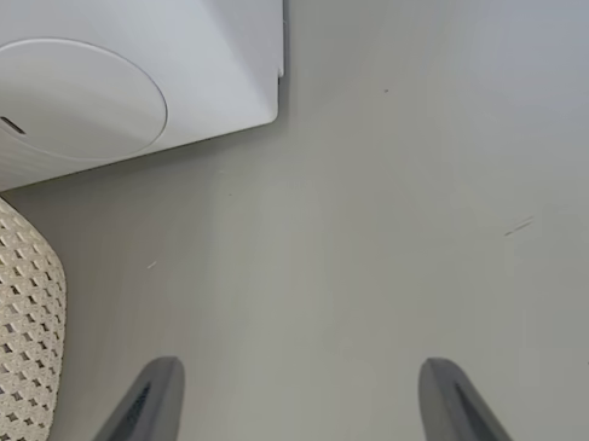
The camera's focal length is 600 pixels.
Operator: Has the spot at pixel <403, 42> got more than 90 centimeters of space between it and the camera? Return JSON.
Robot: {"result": false}
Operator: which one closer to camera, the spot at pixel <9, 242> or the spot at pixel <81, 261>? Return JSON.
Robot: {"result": "spot at pixel <9, 242>"}
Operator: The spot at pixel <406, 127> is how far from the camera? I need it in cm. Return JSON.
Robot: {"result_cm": 36.0}
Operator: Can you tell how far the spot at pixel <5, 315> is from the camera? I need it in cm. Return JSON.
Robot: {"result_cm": 31.3}
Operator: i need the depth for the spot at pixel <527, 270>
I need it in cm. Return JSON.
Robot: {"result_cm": 29.9}
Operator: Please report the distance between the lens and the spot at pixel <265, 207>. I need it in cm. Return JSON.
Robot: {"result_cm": 37.0}
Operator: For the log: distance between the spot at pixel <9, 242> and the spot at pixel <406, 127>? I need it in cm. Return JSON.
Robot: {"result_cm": 23.9}
